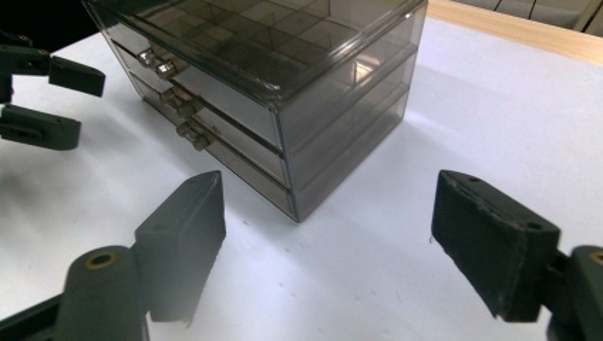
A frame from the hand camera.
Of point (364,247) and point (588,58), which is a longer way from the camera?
Point (588,58).
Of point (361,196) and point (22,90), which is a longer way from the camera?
Point (22,90).
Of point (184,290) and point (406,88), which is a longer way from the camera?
Point (406,88).
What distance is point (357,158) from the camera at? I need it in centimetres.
~23.4cm.
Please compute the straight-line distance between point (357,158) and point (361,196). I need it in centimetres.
~3.0cm.
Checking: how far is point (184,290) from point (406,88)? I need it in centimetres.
~21.7cm.
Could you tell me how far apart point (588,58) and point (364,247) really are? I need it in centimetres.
~29.8cm.
